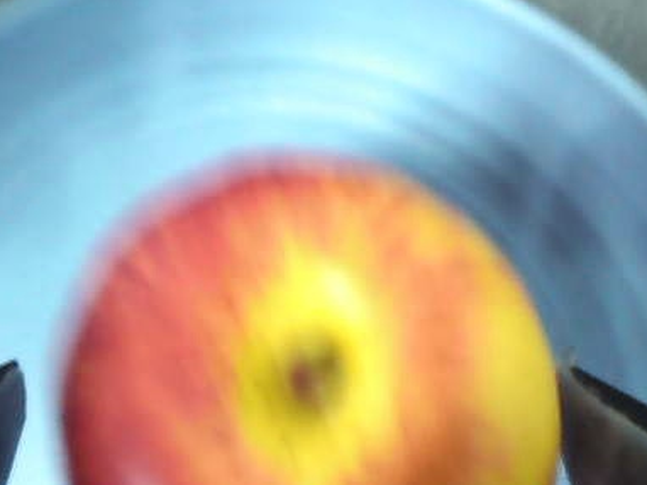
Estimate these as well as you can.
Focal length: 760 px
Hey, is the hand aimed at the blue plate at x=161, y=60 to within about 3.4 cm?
No

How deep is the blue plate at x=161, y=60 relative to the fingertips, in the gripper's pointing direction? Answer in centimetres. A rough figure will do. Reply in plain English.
The forward distance from the fingertips along the gripper's pointing direction to the blue plate at x=161, y=60 is 5 cm.

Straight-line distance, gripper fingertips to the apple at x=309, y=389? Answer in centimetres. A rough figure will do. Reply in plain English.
Right now, the apple at x=309, y=389 is 5 cm from the gripper tips.

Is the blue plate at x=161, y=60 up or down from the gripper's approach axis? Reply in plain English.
To aim directly at the blue plate at x=161, y=60, the end effector must shift, in its own frame, up.

